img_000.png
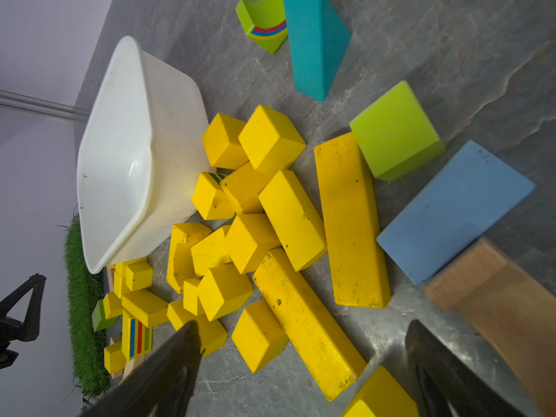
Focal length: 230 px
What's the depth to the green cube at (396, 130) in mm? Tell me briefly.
Depth: 98 millimeters.
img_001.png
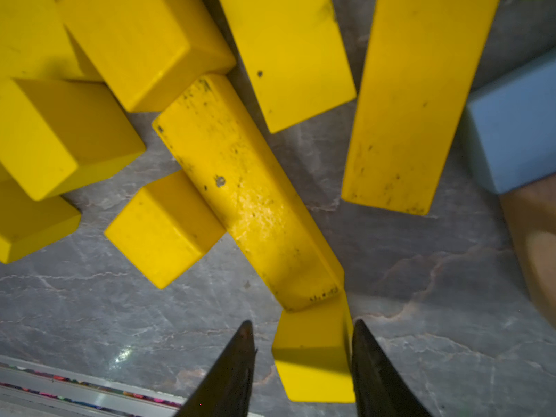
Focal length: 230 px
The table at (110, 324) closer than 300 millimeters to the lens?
Yes
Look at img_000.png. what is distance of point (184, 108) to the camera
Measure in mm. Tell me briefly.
It's 220 millimeters away.
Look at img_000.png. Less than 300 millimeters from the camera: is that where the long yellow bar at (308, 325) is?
Yes
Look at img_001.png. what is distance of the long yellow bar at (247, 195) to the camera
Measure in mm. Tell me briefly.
Roughly 89 millimeters from the viewpoint.
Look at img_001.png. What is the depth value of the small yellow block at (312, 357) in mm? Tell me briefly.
Maybe 87 millimeters.
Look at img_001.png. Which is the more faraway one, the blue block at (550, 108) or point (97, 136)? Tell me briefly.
Point (97, 136) lies farther out.
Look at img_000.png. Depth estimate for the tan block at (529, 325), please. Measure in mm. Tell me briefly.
Close to 83 millimeters.
